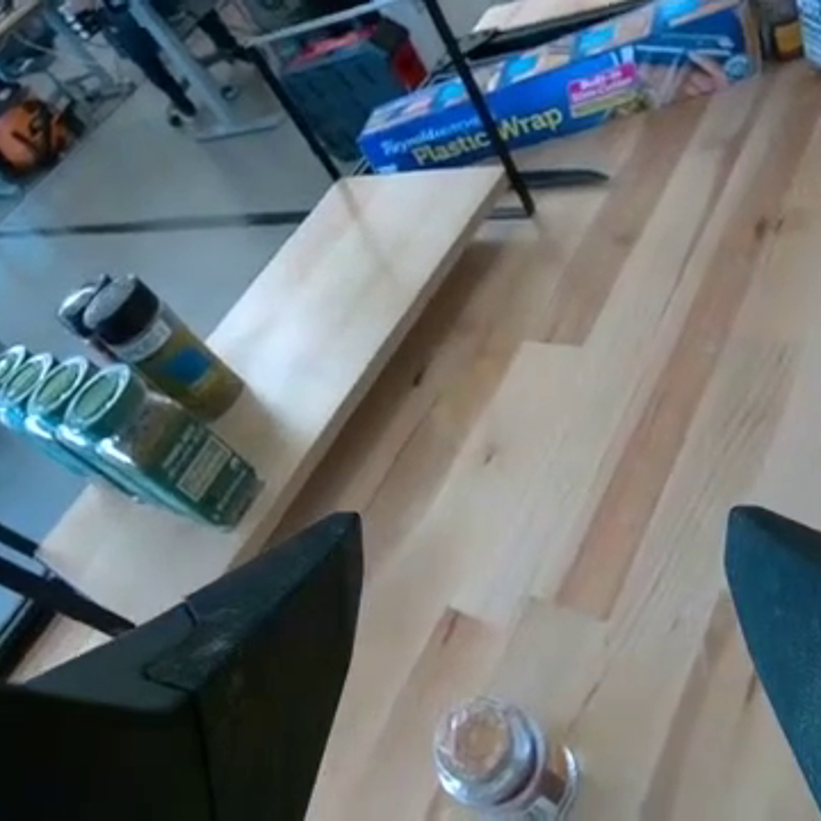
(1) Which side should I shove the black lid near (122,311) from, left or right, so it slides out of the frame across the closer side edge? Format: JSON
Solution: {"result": "right"}
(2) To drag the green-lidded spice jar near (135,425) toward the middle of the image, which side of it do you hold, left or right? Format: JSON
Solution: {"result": "right"}
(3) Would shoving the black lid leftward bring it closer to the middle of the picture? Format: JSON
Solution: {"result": "no"}
